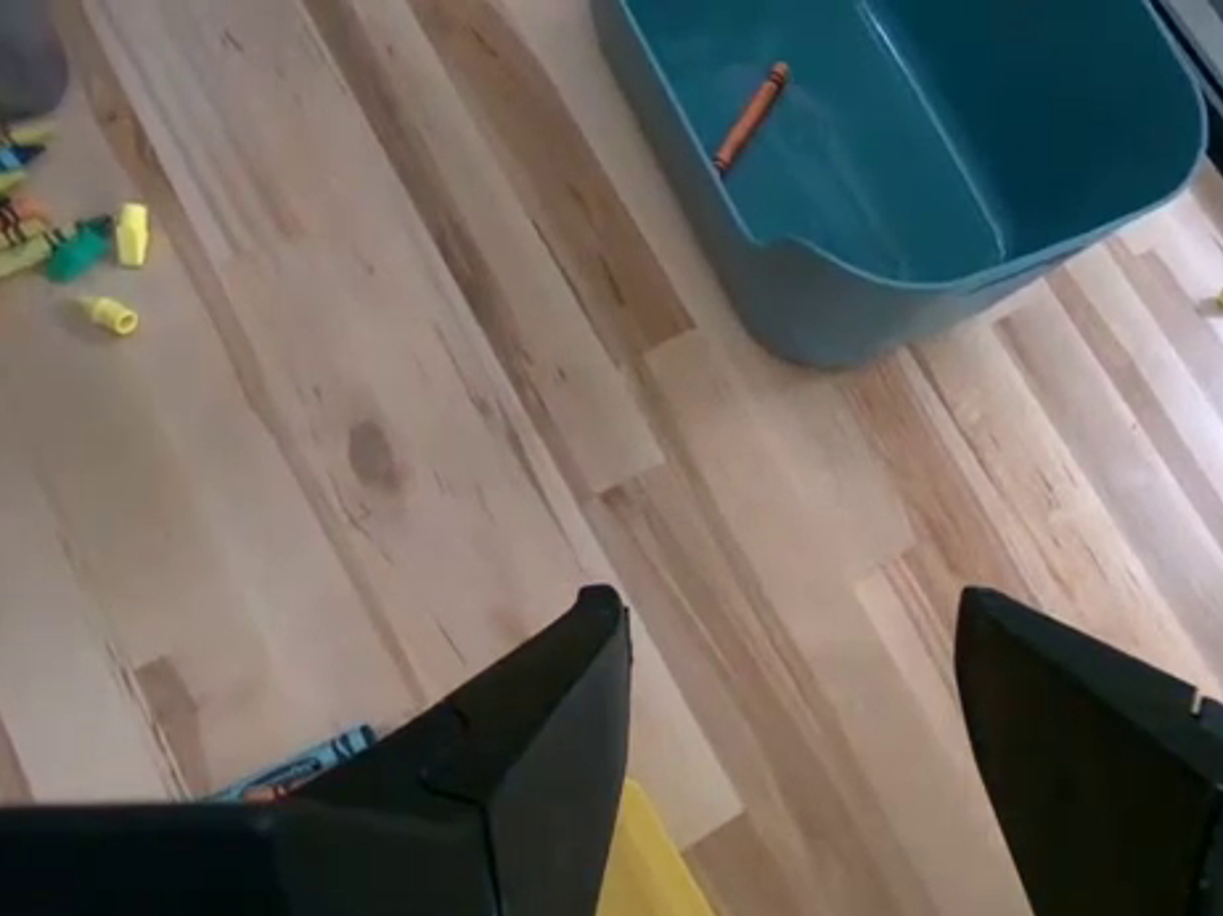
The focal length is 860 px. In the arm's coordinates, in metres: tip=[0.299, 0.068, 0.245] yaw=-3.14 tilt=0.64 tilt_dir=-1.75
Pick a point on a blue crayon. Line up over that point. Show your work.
Blue crayon: pixel (11, 157)
Where the gripper would land: (664, 688)
Offset right in the image ≈ -0.284 m
Offset up in the image ≈ 0.214 m
Image right, in the arm's axes = (cos(yaw), sin(yaw)) = (cos(-3.14), sin(-3.14)) = (-1.000, -0.002)
Image up, in the arm's axes = (-sin(yaw), cos(yaw)) = (0.002, -1.000)
Move = offset right × image right + offset up × image up = -0.284 × (-1.000, -0.002) + 0.214 × (0.002, -1.000) = (0.284, -0.213) m
New position = tip + move = (0.299, 0.068) + (0.284, -0.213) = (0.583, -0.145) m
Length of the move = √(0.284² + (-0.213)²) = 0.355 m
Lined up to begin with (within 0.02 m)? 0.355 ≥ 0.02, so no
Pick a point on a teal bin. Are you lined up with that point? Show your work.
Teal bin: pixel (983, 128)
Where the gripper would land: (664, 688)
Offset right in the image ≈ 0.153 m
Offset up in the image ≈ 0.277 m
Image right, in the arm's axes = (cos(yaw), sin(yaw)) = (cos(-3.14), sin(-3.14)) = (-1.000, -0.002)
Image up, in the arm's axes = (-sin(yaw), cos(yaw)) = (0.002, -1.000)
Move = offset right × image right + offset up × image up = 0.153 × (-1.000, -0.002) + 0.277 × (0.002, -1.000) = (-0.152, -0.277) m
New position = tip + move = (0.299, 0.068) + (-0.152, -0.277) = (0.147, -0.209) m
Length of the move = √((-0.152)² + (-0.277)²) = 0.316 m
Lined up (within 0.02 m)? 0.316 ≥ 0.02, so no
